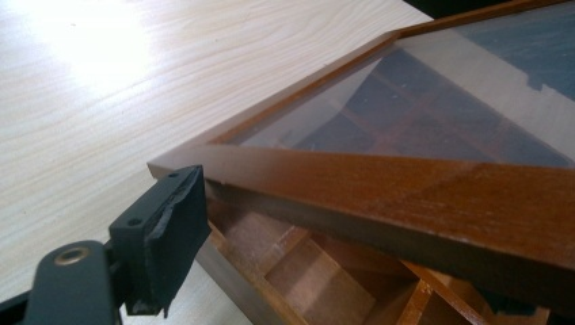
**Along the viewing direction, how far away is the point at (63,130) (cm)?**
20.6 centimeters

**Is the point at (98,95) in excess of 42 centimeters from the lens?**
no

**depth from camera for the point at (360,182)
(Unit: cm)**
7.7 centimeters

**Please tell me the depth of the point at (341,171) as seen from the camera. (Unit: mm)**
85 millimeters

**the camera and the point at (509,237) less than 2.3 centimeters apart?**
no

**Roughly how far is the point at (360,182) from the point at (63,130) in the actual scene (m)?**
0.221 meters

